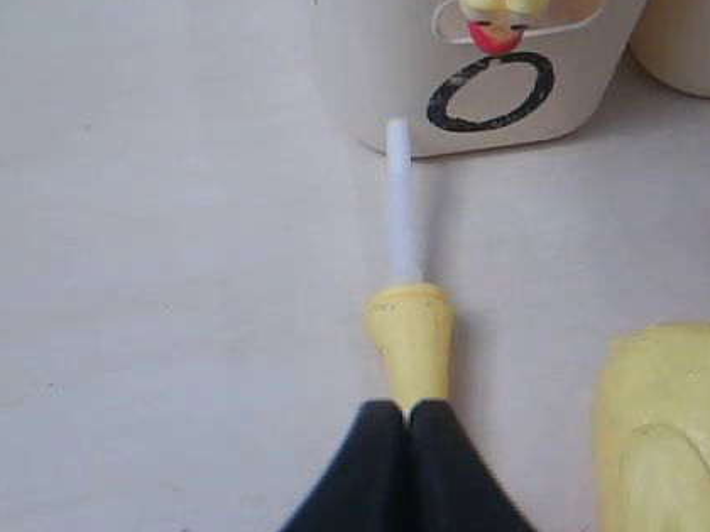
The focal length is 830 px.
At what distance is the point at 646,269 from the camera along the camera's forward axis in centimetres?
41.7

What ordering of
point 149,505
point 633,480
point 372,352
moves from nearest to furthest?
point 633,480 < point 149,505 < point 372,352

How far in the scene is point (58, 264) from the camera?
1.367 ft

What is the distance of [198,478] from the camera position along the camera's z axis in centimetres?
35.8

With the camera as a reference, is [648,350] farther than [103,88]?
No

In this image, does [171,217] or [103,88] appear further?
[103,88]

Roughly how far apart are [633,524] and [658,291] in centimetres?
15.7

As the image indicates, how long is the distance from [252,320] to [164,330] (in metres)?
0.04

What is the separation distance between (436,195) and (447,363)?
114mm

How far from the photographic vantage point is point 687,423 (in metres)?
0.29

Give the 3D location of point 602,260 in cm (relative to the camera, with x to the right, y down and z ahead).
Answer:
(12.7, -0.3, 42.0)

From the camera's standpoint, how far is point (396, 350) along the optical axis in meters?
0.36

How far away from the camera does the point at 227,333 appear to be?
39.6 cm

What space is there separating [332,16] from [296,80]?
3.97 inches

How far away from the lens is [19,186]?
442 mm

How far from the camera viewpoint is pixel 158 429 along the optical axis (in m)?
0.37

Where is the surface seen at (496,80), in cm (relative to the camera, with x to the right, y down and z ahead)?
(6.8, -8.9, 39.4)

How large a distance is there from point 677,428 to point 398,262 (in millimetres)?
162

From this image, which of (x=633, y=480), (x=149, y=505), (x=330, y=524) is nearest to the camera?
(x=330, y=524)

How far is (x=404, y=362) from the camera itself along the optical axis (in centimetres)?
35.2

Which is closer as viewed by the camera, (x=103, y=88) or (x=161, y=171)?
(x=161, y=171)

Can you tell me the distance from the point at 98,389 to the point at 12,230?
0.10 meters

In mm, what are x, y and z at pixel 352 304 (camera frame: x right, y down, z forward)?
(-1, 19, 405)
